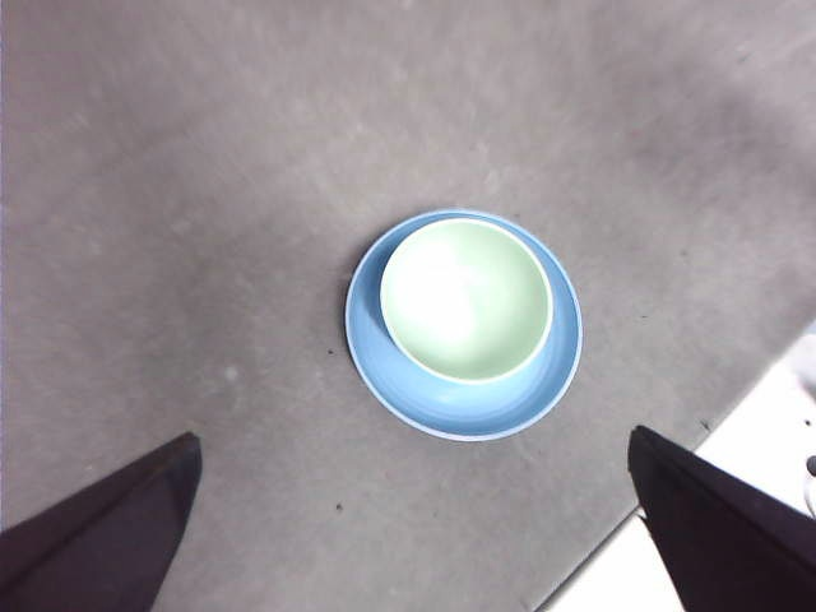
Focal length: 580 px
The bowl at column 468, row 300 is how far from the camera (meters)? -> 0.501
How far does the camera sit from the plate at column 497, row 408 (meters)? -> 0.474
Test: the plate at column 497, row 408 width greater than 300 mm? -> No
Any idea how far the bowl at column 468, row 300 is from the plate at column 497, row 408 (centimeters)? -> 9.6
